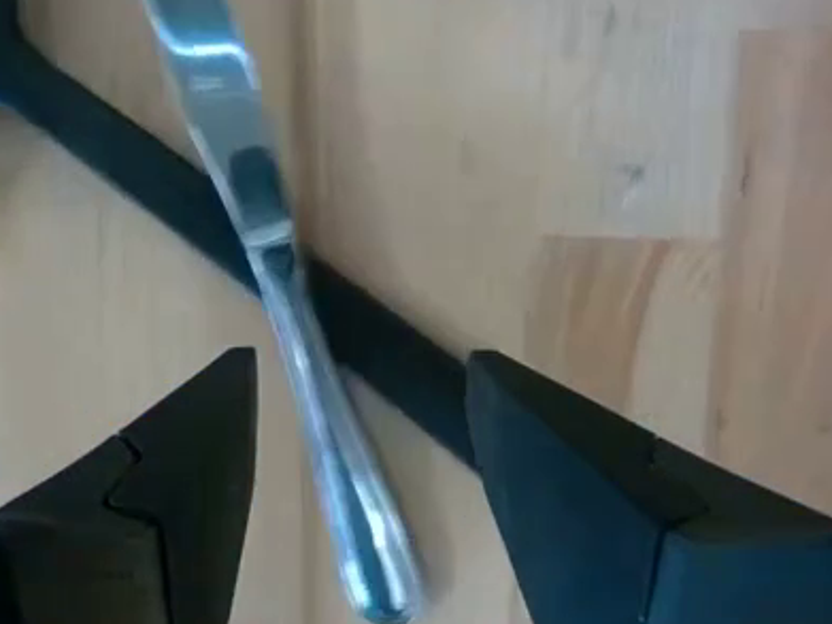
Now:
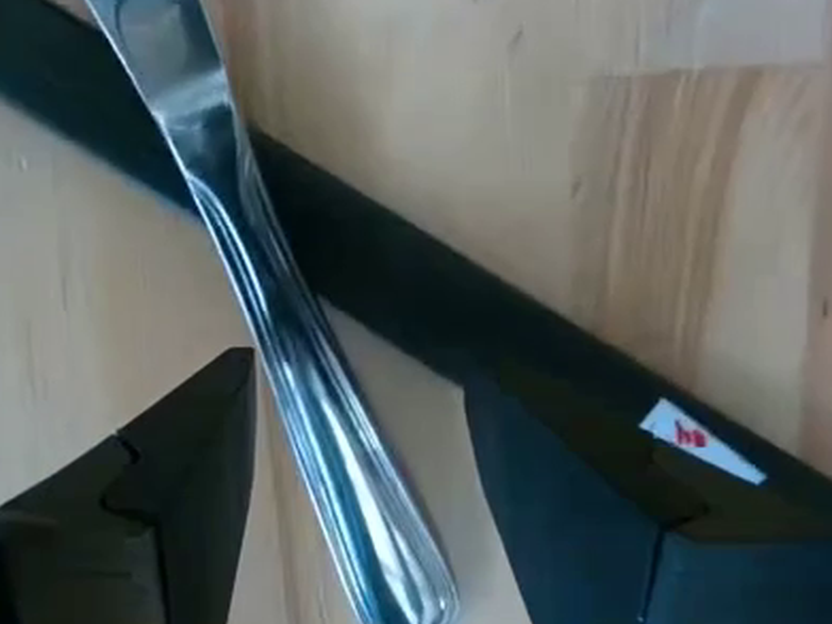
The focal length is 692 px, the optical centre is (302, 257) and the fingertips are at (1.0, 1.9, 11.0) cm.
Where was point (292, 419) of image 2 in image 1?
[321, 456]
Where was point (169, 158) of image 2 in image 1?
[250, 269]
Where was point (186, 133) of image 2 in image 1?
[261, 254]
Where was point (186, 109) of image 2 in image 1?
[264, 240]
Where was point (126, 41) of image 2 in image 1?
[230, 195]
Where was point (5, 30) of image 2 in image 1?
[169, 189]
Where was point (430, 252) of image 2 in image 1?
[424, 345]
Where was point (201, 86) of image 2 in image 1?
[278, 232]
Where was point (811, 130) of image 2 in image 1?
[710, 287]
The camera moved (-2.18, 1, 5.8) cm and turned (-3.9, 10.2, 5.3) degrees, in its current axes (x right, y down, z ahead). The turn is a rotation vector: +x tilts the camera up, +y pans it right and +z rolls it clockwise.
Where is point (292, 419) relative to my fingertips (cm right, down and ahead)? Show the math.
Match in image 1: (321, 456)
Lens distortion: small
With the camera's turn undone = (321, 456) rotated by (3.9, -10.2, -5.3) degrees = (214, 410)
Disparity in x = 214 − 292 = -78 px
Pixels from centre = 214 − 302 = -88 px
Depth = (focal length × move right − pixels from centre × move ahead) / disparity = (692 × (-2.18) − (-88) × 5.8) / (-78) = (-1508.56 − (-510.4)) / (-78) = -998.16 / (-78) = 12.8 cm
Right of the camera = (x − centre x) × depth / focal length = (292 − 302) × 12.8 / 692 = -0.2 cm
Down from the camera = (y − centre y) × depth / focal length = (419 − 257) × 12.8 / 692 = 3.0 cm
Offset = (right, down, depth) − fingertips = (-0.2, 3.0, 12.8) − (1.0, 1.9, 11.0) = (-1.2, 1.1, 1.8) cm
Between the fingers? maybe
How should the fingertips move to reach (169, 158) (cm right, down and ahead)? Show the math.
Match in image 1: (250, 269)
Lens distortion: small
With the camera's turn undone = (250, 269) rotated by (3.9, -10.2, -5.3) degrees = (122, 232)
Disparity in y = 232 − 158 = 74 px
Pixels from centre = 232 − 257 = -25 px
Depth = (focal length × move down − pixels from centre × move ahead) / disparity = (692 × 1 − (-25) × 5.8) / 74 = (692 − (-145)) / 74 = 837 / 74 = 11.3 cm
Right of the camera = (x − centre x) × depth / focal length = (169 − 302) × 11.3 / 692 = -2.2 cm
Down from the camera = (y − centre y) × depth / focal length = (158 − 257) × 11.3 / 692 = -1.6 cm
Offset = (right, down, depth) − fingertips = (-2.2, -1.6, 11.3) − (1.0, 1.9, 11.0) = (-3.2, -3.5, 0.3) cm
Between the fingers? no
